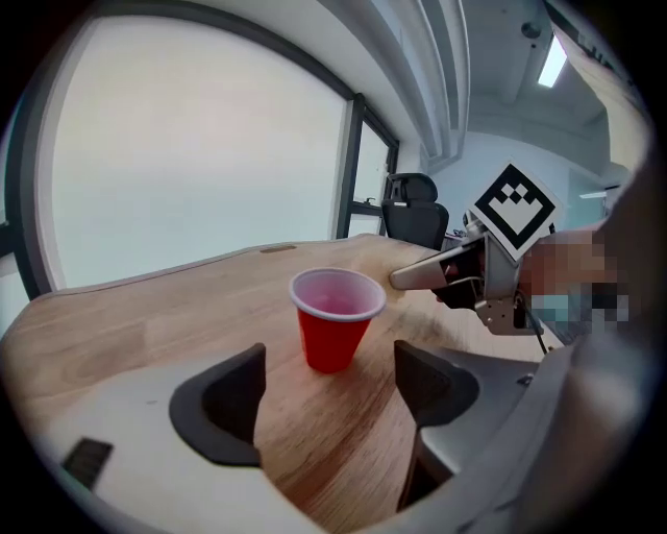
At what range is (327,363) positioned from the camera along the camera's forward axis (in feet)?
0.373

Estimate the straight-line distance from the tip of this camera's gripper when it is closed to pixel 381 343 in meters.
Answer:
0.080

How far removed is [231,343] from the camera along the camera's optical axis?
133 millimetres

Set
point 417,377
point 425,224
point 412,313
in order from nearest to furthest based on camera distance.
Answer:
point 417,377 → point 412,313 → point 425,224

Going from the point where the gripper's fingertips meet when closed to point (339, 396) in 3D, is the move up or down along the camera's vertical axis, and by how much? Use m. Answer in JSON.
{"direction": "down", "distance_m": 0.053}

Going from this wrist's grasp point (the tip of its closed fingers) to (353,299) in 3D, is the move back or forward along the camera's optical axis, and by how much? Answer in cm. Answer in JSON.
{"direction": "forward", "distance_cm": 2.2}

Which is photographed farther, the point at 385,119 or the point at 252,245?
the point at 385,119

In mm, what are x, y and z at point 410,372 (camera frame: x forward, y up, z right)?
(79, -68, 48)

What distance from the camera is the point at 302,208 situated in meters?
0.940

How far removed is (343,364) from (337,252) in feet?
1.242

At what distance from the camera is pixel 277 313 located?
0.621ft

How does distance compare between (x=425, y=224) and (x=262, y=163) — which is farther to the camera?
(x=425, y=224)

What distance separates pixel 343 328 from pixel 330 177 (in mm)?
1144

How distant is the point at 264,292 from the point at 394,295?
191mm

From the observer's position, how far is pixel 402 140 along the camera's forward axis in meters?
1.475

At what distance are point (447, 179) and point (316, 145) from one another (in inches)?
94.46

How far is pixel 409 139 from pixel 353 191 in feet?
3.761

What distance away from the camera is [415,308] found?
23.3 cm

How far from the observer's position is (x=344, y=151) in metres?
1.006

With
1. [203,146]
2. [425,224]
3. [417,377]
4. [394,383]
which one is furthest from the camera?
[425,224]

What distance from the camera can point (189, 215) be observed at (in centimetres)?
48.2

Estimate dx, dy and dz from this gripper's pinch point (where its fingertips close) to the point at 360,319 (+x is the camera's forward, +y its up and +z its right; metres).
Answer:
(-0.020, 0.019, 0.009)

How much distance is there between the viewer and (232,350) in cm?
12.8

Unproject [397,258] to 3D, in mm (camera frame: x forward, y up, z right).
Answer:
(504, 14, 221)

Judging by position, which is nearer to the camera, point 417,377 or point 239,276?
point 417,377

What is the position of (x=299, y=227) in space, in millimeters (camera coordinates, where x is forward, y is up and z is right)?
(970, 218, -203)

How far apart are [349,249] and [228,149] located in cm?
65.6
